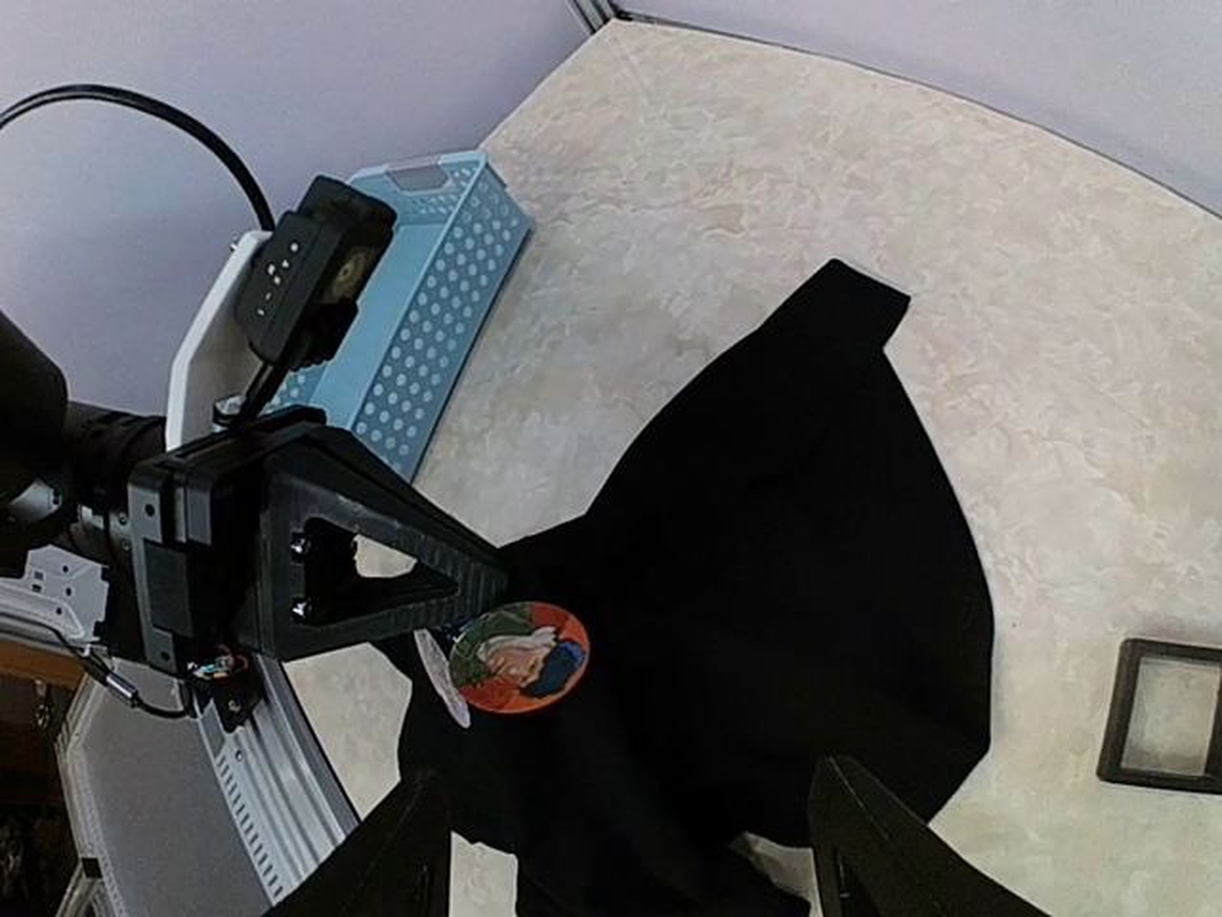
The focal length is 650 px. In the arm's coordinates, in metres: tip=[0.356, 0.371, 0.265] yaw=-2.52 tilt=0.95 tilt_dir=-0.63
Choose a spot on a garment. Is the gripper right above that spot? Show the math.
Garment: pixel (770, 574)
Where the gripper would land: (822, 755)
Error right in the image ≈ -0.015 m
Error up in the image ≈ 0.094 m
Image right, in the arm's axes = (cos(yaw), sin(yaw)) = (cos(-2.52), sin(-2.52)) = (-0.813, -0.582)
Image up, in the arm's axes = (-sin(yaw), cos(yaw)) = (0.582, -0.813)
Move = error right × image right + error up × image up = -0.015 × (-0.813, -0.582) + 0.094 × (0.582, -0.813) = (0.067, -0.068) m
Goal = tip + move = (0.356, 0.371) + (0.067, -0.068) = (0.423, 0.303) m
Distance to move = √(0.067² + (-0.068)²) = 0.095 m
Lined up (within 0.02 m)? 0.095 ≥ 0.02, so no
